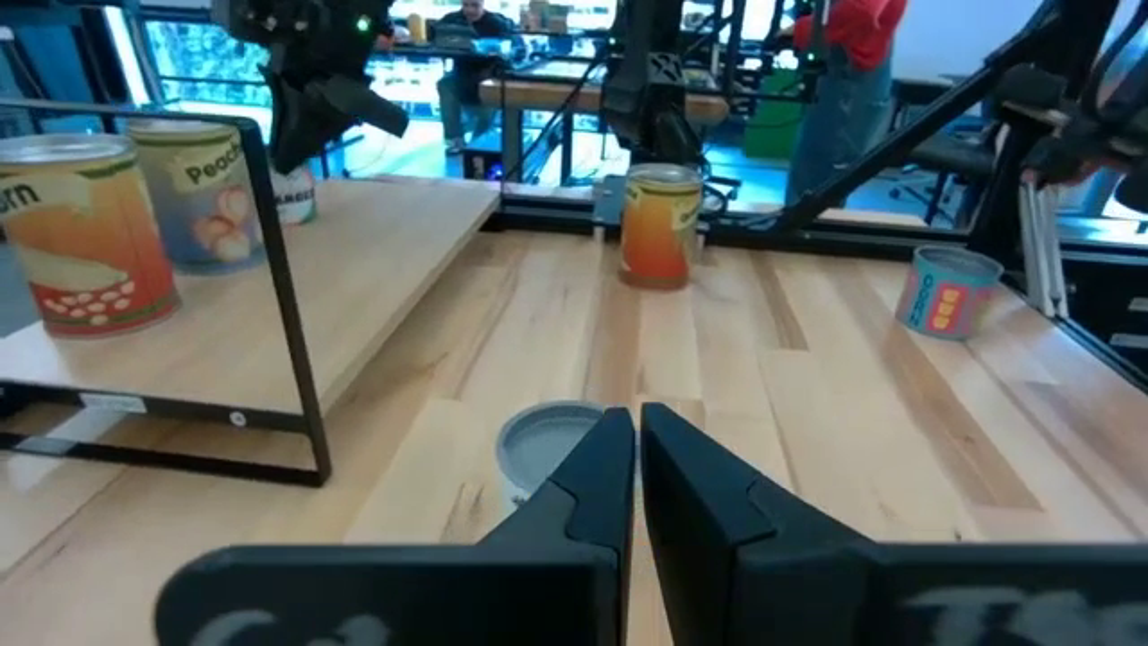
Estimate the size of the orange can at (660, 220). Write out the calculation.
Physical size ≈ 10.6 cm
Opposite edges: (653, 286), (666, 164)
Size in the image = √((666 − 653)² + (286 − 164)²) = 123 px
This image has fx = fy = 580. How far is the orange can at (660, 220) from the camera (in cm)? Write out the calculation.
Distance from the camera = focal length × physical size ÷ size in the image = 580 × 10.6 ÷ 123 = 50.0 cm
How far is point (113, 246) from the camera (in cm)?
31.5
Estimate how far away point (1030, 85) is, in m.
0.511
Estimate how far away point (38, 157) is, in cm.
29.1
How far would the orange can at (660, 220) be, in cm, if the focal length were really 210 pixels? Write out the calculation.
Distance from the camera = focal length × physical size ÷ size in the image = 210 × 10.6 ÷ 123 = 18.1 cm
